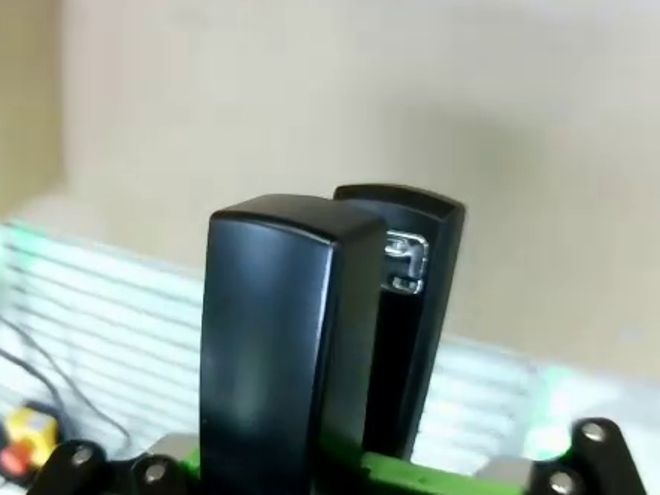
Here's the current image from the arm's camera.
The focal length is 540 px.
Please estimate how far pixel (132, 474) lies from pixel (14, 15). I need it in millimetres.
248 mm
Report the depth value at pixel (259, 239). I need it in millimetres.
89 mm
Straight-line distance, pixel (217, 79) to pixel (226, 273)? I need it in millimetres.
203 mm
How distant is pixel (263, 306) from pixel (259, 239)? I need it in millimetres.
11 mm
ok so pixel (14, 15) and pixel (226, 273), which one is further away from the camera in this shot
pixel (14, 15)
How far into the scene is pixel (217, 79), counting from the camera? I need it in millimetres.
270 mm
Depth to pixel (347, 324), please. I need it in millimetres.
92 mm
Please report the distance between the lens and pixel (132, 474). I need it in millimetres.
99 mm
